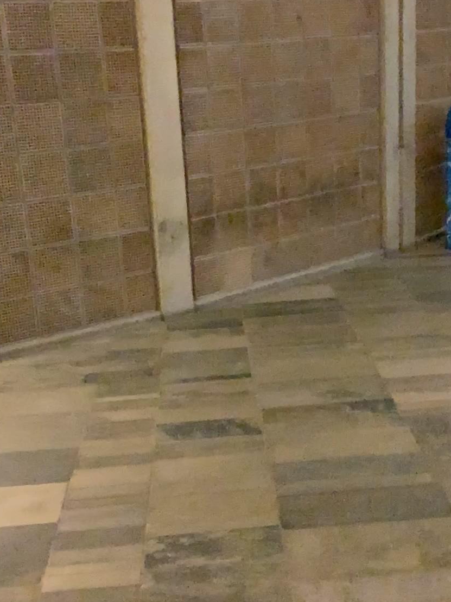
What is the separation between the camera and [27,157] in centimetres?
452

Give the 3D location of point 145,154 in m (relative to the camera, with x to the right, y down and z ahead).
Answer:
(-0.45, -0.82, 4.80)

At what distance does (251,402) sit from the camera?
3925 millimetres

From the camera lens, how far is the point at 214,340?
15.4 feet

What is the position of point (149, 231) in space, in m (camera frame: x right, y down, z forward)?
(-0.43, -0.40, 4.95)

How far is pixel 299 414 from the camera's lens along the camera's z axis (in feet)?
12.4

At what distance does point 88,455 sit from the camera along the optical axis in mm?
3540

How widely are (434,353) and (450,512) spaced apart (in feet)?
4.80

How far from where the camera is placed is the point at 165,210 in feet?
16.2

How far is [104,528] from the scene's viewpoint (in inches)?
119

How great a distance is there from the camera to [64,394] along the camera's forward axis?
13.6 feet

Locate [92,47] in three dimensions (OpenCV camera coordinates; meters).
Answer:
(-0.71, -1.35, 4.57)

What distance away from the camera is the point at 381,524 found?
9.59 ft
